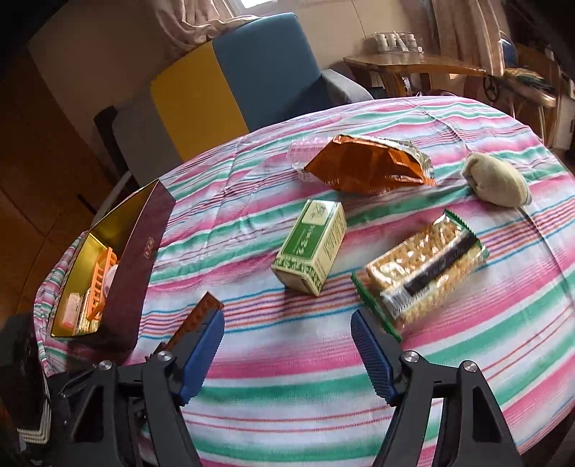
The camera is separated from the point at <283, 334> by 15 centimetres.
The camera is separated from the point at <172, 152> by 93 centimetres.
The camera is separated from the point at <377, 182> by 16 centimetres.
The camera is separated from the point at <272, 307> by 17 centimetres.
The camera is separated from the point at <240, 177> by 31 centimetres.
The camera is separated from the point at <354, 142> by 17 centimetres.
